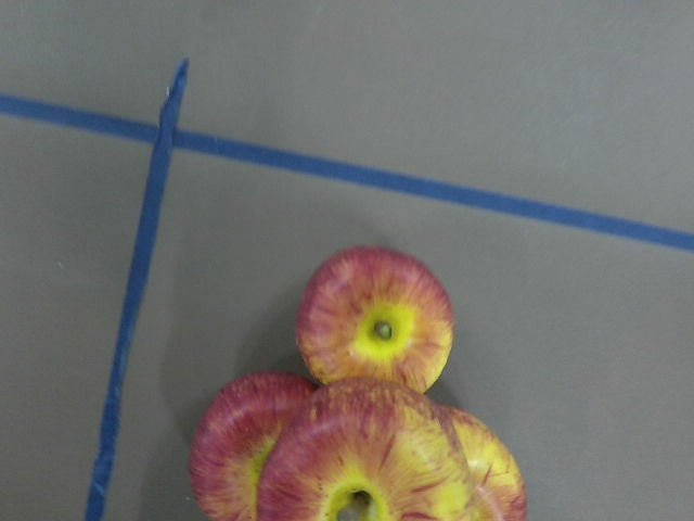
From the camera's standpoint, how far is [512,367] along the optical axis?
28.9 centimetres

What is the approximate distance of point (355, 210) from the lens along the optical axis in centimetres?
28.8

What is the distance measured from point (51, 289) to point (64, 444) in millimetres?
85

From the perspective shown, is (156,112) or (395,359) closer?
(395,359)

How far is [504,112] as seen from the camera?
296 millimetres

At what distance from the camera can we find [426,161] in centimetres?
29.1

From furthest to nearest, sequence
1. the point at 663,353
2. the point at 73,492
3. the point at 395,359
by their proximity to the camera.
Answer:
the point at 663,353
the point at 73,492
the point at 395,359

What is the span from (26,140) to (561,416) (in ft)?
1.114

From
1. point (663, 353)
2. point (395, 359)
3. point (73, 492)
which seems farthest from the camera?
point (663, 353)

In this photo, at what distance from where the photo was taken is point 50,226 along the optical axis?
280 mm

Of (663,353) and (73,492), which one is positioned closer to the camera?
(73,492)

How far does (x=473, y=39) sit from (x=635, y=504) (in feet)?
0.939

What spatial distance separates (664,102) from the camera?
30.3 cm

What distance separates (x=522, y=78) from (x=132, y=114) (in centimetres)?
22.5

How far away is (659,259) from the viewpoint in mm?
299

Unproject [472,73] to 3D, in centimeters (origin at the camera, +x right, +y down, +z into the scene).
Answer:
(7.3, -11.1, 29.5)

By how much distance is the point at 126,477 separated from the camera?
273mm

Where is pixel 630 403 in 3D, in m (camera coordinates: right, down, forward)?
(0.165, 0.082, 0.293)

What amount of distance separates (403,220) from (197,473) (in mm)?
167

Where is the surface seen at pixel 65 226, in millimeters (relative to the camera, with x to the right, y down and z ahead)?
(-157, -20, 281)

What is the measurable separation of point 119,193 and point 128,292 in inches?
2.19

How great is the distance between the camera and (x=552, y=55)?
0.299 m
